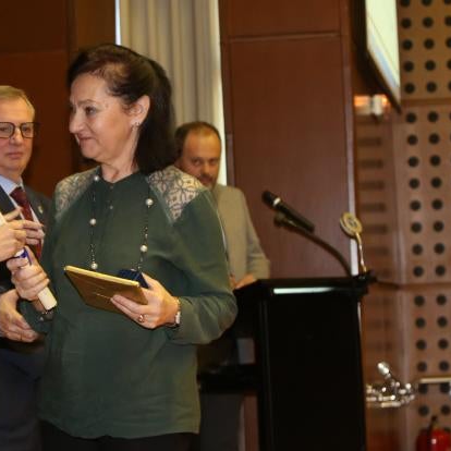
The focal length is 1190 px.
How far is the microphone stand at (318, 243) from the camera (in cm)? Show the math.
Edges: (273, 214), (350, 268)
Real span: about 38.4 cm
Span in pixels = sqrt((350 - 273)^2 + (268 - 214)^2) = 94 px
Depth = focal length * real span / span in pixels = 1190 * 38.4 / 94 = 486.1 cm
